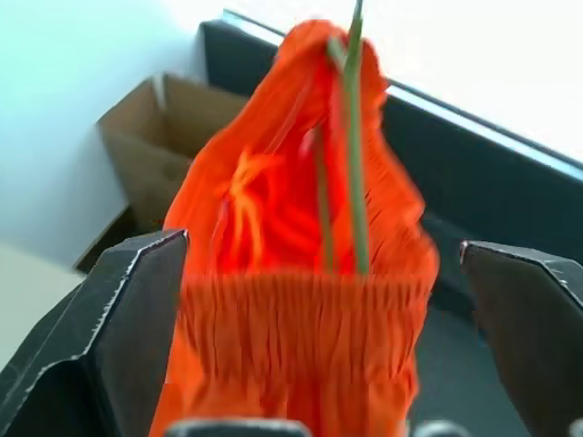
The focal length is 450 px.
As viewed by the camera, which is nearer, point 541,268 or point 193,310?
point 541,268

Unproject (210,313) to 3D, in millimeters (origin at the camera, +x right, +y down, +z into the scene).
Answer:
(-23, 27, 126)

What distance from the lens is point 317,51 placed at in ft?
0.533

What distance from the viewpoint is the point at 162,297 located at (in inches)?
3.33

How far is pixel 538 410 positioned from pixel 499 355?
0.014m

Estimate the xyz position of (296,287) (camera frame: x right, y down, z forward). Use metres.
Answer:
(0.001, 0.019, 0.122)

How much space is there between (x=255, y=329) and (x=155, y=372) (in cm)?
4.8

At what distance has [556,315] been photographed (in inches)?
2.85

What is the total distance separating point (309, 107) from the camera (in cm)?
16.9

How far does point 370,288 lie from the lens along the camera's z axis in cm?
12.1

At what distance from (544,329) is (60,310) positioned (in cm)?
7.7

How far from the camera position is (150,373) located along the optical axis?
0.253 feet

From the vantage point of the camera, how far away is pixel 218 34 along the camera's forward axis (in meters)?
1.079

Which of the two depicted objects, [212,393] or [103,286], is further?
[212,393]

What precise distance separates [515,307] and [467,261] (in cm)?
2.0

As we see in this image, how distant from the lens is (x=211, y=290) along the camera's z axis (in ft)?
0.411

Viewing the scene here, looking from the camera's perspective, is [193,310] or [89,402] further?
[193,310]
